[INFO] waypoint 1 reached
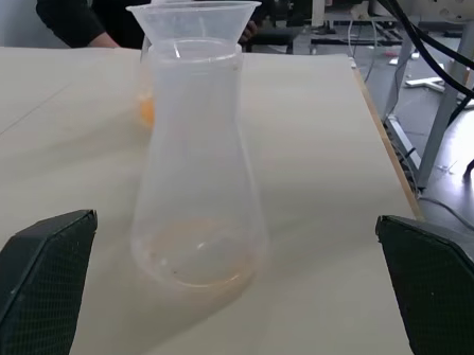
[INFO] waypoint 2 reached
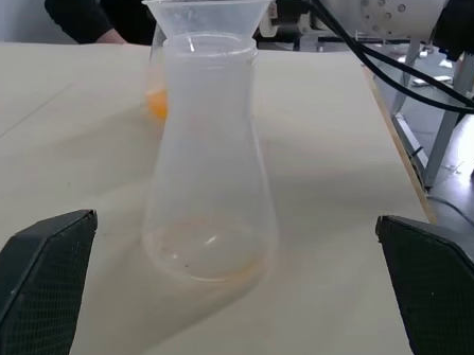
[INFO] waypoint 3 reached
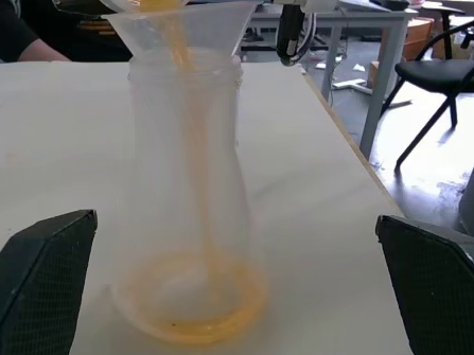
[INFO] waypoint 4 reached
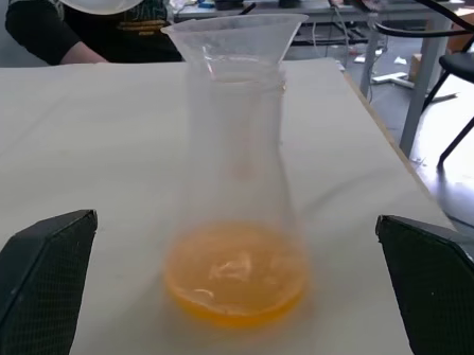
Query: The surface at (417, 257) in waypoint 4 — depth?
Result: Roughly 8.6 cm
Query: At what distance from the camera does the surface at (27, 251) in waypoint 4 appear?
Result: Roughly 6.8 cm
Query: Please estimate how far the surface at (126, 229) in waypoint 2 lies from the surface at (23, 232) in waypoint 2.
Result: Roughly 21.3 cm
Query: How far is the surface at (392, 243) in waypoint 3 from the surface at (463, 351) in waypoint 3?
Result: Roughly 3.1 cm
